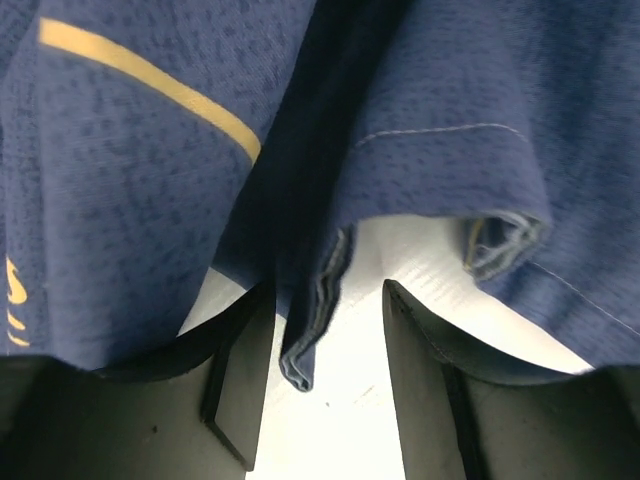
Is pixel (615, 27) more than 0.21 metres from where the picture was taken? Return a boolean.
False
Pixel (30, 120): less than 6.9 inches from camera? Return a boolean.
True
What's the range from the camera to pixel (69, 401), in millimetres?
~39 millimetres.
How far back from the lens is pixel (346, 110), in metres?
~0.129 metres.
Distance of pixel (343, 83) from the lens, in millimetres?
~127 millimetres.
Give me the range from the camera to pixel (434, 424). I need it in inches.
~3.0 inches.
